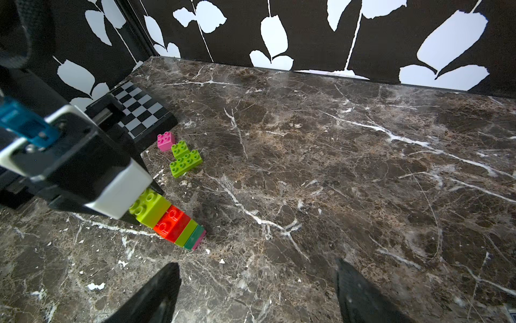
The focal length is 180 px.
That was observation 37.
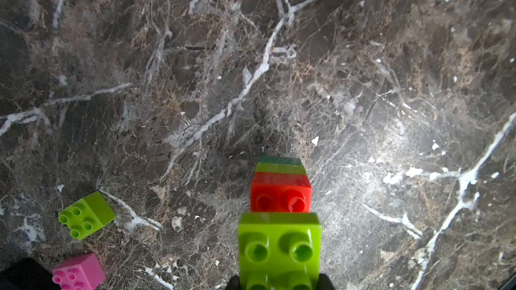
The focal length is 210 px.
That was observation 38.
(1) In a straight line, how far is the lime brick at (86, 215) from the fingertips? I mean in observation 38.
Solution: 20.7 cm
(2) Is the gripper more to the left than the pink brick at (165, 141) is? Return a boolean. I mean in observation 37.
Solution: false
